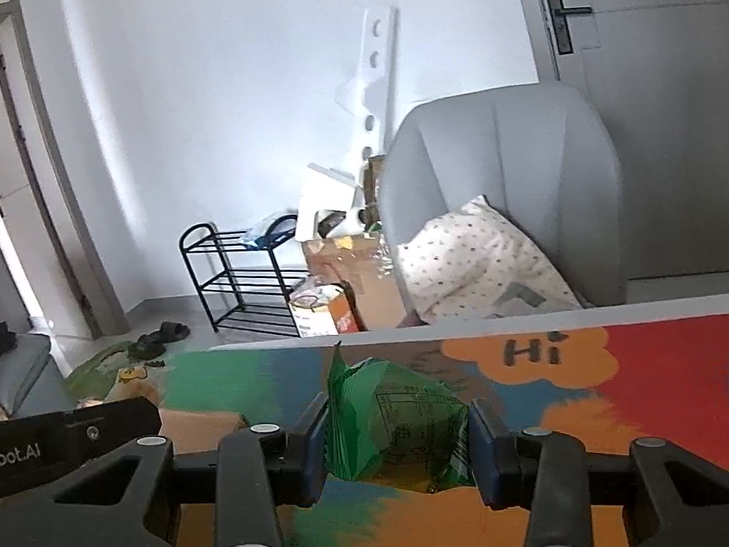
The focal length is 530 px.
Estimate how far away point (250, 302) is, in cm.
254.5
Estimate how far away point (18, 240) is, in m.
2.690
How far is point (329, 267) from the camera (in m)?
1.915
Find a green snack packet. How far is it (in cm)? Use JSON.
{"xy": [396, 425], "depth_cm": 12.7}
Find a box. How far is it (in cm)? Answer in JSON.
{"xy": [322, 307], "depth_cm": 182.6}
